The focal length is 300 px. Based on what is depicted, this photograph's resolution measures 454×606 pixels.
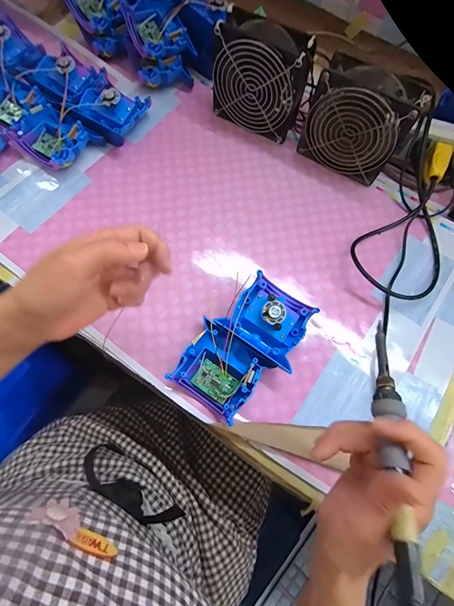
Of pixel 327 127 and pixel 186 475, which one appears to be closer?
pixel 327 127

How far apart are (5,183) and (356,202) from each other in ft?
1.57

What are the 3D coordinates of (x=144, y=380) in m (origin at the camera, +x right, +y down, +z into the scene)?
(-0.092, 0.086, 0.332)

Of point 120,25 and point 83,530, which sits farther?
point 120,25

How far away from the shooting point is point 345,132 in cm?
37.9

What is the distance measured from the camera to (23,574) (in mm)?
172

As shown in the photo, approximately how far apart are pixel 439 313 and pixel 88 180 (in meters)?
0.49

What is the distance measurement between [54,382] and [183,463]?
32.9cm

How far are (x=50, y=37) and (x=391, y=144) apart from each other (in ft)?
1.79

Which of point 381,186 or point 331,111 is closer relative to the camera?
point 331,111

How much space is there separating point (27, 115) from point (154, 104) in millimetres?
176

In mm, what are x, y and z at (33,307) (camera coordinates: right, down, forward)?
(-129, 3, 199)

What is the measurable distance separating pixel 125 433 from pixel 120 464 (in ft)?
0.26

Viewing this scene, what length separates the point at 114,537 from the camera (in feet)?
0.74

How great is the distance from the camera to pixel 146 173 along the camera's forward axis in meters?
0.42

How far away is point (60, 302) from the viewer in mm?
207

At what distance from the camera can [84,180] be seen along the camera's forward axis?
1.362 feet

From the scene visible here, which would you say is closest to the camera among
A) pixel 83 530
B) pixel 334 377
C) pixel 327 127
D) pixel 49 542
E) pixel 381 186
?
pixel 49 542

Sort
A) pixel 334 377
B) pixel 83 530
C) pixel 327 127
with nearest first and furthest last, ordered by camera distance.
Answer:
pixel 83 530 < pixel 334 377 < pixel 327 127

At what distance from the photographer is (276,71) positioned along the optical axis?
0.37m

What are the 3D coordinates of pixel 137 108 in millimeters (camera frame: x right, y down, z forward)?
(-126, -273, 420)

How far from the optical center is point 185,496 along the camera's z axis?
1.404 ft

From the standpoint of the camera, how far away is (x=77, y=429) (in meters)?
0.46
